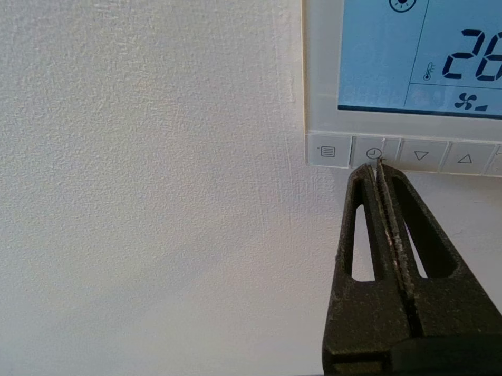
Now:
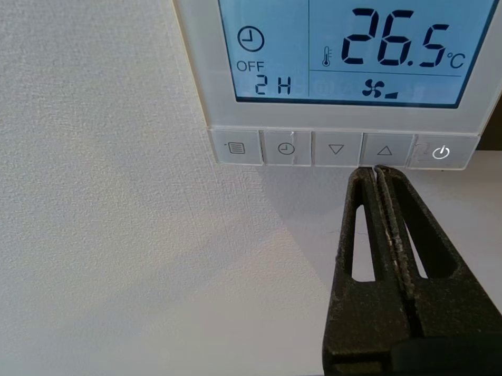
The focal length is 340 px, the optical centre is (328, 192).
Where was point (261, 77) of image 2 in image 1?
[363, 88]
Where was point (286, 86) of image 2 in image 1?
[385, 96]
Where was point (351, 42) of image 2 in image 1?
[454, 59]
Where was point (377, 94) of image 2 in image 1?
[468, 106]
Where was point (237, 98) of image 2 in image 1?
[338, 106]
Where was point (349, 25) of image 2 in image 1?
[455, 44]
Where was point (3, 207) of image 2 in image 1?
[94, 198]
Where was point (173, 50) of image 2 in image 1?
[277, 61]
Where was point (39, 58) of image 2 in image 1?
[157, 66]
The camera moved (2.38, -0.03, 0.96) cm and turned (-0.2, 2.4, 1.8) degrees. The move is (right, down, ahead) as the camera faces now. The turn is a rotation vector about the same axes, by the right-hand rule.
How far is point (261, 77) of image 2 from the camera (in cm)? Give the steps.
In image 1: (363, 88)
Lens distortion: small
Without the rotation = (363, 88) rotated by (0.2, -2.4, -1.8) degrees = (345, 86)
Shift in x = 345 − 261 = 84 px
Pixels from centre = 345 − 328 = 17 px
Depth = (focal length × move right − pixels from centre × move ahead) ÷ shift = (340 × 2.38 − 17 × 0.96) ÷ 84 = (809.2 − 16.32) ÷ 84 = 792.88 ÷ 84 = 9.4 cm
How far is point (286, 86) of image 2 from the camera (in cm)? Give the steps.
In image 1: (385, 96)
Lens distortion: small
Without the rotation = (385, 96) rotated by (0.2, -2.4, -1.8) degrees = (367, 94)
Shift in x = 367 − 286 = 81 px
Pixels from centre = 367 − 328 = 39 px
Depth = (focal length × move right − pixels from centre × move ahead) ÷ shift = (340 × 2.38 − 39 × 0.96) ÷ 81 = (809.2 − 37.44) ÷ 81 = 771.76 ÷ 81 = 9.5 cm
